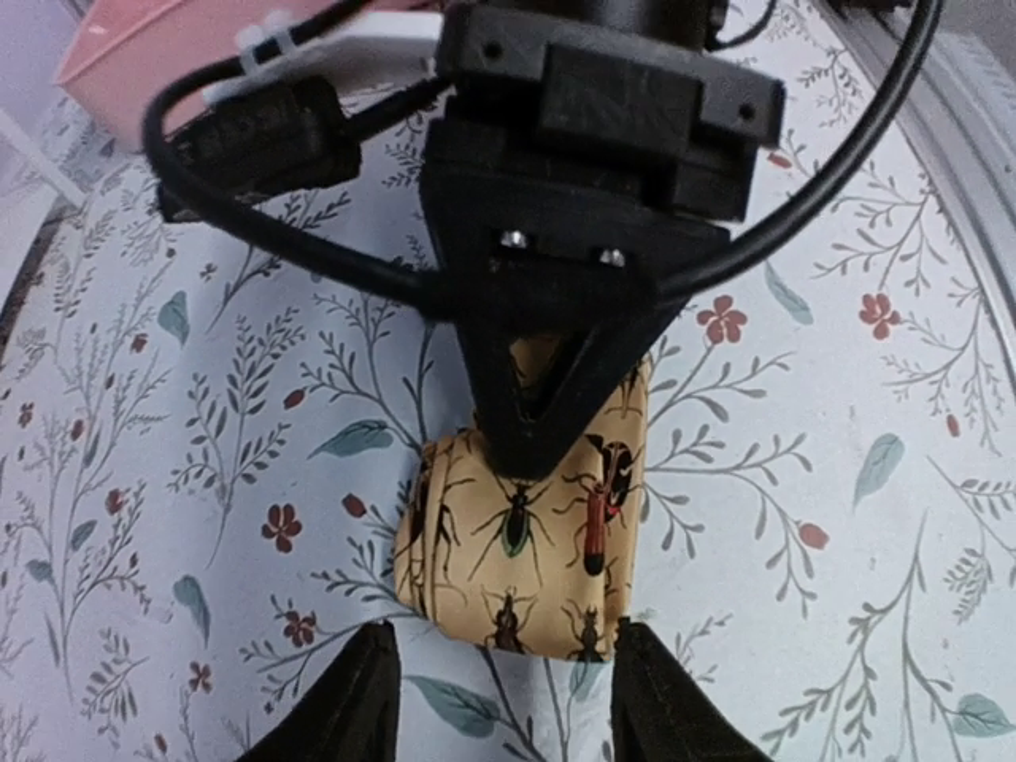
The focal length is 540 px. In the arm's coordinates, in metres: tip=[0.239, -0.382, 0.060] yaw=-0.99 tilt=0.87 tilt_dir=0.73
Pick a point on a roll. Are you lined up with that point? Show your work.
Roll: at (524, 542)
Where the gripper would land if lowered vertically: (526, 636)
Error right in the picture ≈ 0.000 m
Error up in the picture ≈ 0.022 m
Picture right, in the arm's axes = (cos(yaw), sin(yaw)) = (cos(-0.99), sin(-0.99)) = (0.549, -0.836)
Picture up, in the arm's axes = (-sin(yaw), cos(yaw)) = (0.836, 0.549)
Move = error right × picture right + error up × picture up = 0.000 × (0.549, -0.836) + 0.022 × (0.836, 0.549) = (0.018, 0.012) m
New position = tip + move = (0.239, -0.382) + (0.018, 0.012) = (0.257, -0.370) m
Length of the move = √(0.018² + 0.012²) = 0.022 m
Lined up (within 0.02 m)? 0.022 ≥ 0.02, so no
